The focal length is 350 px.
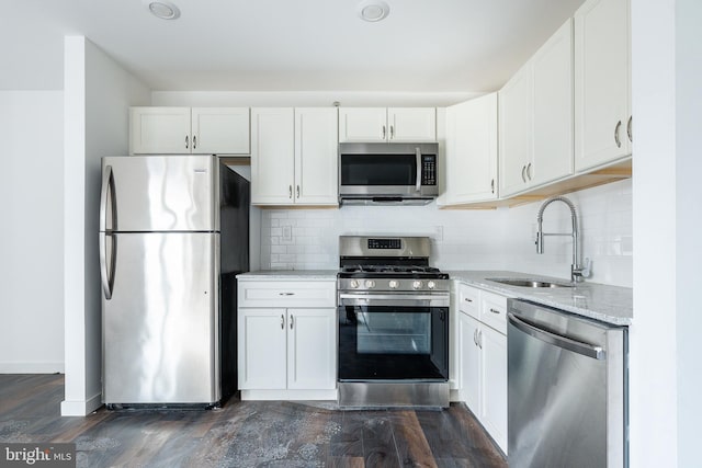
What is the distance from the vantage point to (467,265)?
10.3 feet

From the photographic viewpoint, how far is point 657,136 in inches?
34.0

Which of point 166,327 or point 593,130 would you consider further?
point 166,327

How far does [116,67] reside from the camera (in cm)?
268

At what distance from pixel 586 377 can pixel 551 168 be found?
3.65 feet

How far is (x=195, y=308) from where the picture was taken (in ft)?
7.59

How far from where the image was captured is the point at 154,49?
2475 mm

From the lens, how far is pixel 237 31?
224cm

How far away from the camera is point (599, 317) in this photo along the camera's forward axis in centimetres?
113

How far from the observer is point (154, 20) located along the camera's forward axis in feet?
7.02

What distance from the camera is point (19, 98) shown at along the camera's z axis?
310 cm

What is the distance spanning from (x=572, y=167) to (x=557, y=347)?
2.93ft

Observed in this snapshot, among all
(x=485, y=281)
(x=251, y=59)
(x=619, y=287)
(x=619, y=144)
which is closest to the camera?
(x=619, y=144)

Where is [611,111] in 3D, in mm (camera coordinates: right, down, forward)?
(1050, -495, 1423)

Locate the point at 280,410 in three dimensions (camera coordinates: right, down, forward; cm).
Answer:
(-48, 120, 240)

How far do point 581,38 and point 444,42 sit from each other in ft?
3.16

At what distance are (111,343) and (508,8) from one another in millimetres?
3202

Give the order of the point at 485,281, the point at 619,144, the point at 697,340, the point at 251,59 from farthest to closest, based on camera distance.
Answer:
the point at 251,59, the point at 485,281, the point at 619,144, the point at 697,340

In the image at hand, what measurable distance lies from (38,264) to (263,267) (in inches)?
76.9

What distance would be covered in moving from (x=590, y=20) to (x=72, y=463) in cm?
325

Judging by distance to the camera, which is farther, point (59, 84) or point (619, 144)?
point (59, 84)

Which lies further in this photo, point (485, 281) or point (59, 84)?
point (59, 84)

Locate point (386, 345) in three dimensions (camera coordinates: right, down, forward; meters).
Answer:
(0.25, 0.77, 2.44)
